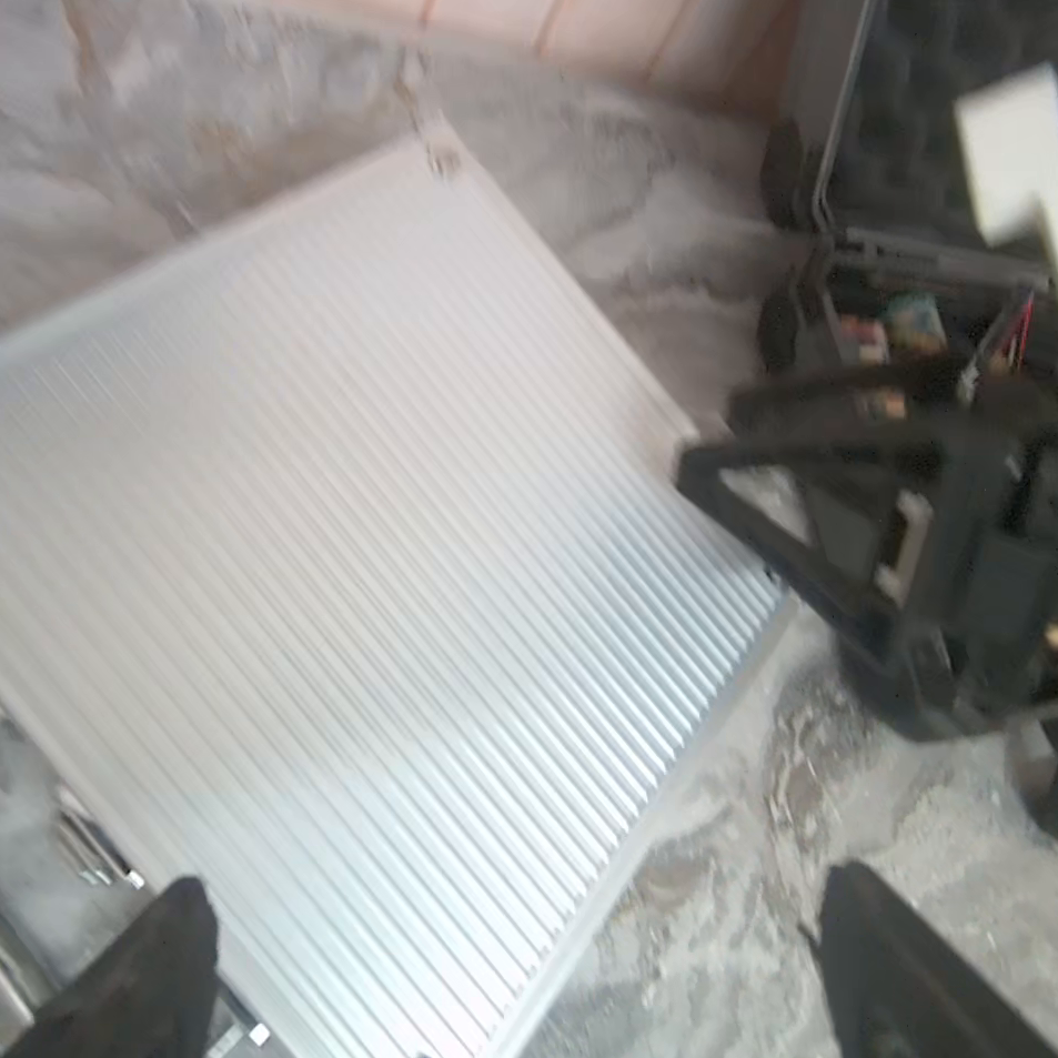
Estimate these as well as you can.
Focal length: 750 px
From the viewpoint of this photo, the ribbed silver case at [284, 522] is 19 centimeters away.
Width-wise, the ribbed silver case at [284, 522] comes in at 19 centimeters.
